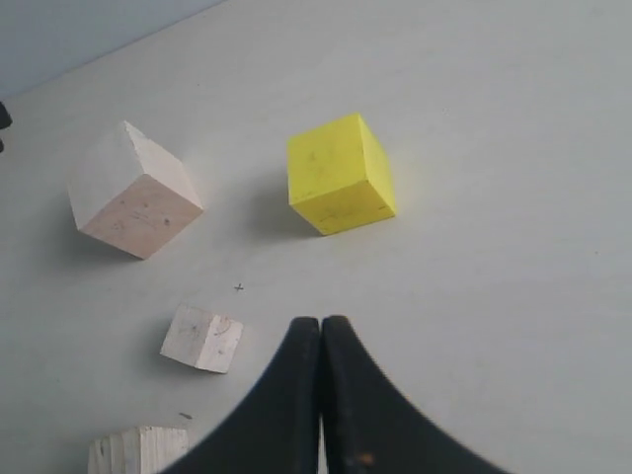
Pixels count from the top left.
Q: If I tell you to grab whichever is farther left in the image, which do you take, the large cube at (132,195) or the yellow cube at (339,172)?
A: the large cube
Q: The gripper is over the small cube at (202,340) and must go to the yellow cube at (339,172). Which way across the image should it move, left or right?
A: right
Q: Holding the small cube at (202,340) still, which way must the gripper be shifted, left or right as the camera sees it, to end up at the small cube at (202,340)?
A: left
